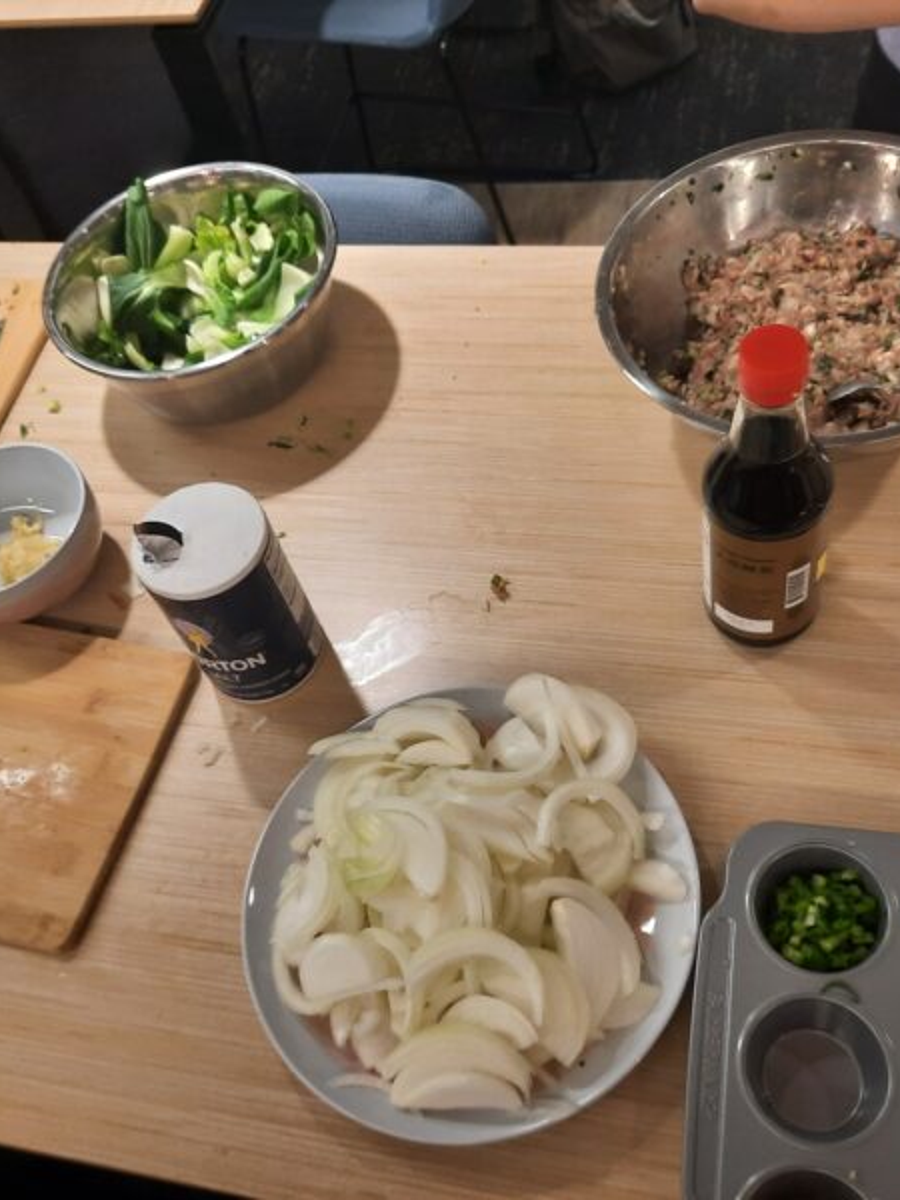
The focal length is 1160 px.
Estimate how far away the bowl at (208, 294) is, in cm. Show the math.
Edges: (43, 289), (330, 289)
True size ≈ 22.7 cm
Size in pixels = 330 − 43 = 287 px
Distance from the camera = focal length × true size / size in pixels = 1160 × 22.7 / 287 = 91.7 cm
